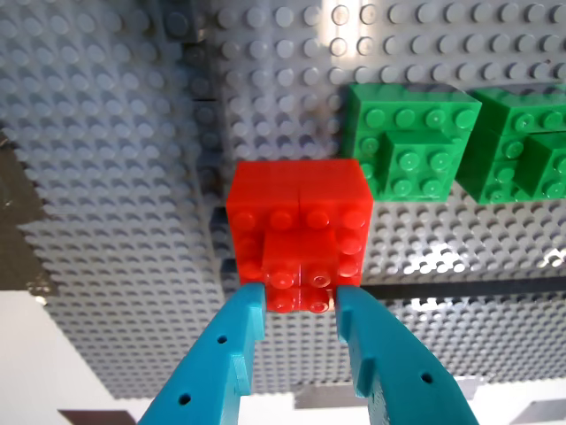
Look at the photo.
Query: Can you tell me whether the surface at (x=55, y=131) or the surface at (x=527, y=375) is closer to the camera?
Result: surface at (x=55, y=131)
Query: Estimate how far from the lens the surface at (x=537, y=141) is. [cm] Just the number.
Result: 7.8
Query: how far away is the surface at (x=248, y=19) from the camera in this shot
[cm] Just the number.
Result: 8.0
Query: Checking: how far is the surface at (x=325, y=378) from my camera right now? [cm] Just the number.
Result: 19.5
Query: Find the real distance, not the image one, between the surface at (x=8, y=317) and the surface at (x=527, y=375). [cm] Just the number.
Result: 30.7
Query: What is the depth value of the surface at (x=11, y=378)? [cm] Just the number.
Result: 20.2
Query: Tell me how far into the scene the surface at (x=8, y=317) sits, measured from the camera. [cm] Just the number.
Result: 16.1
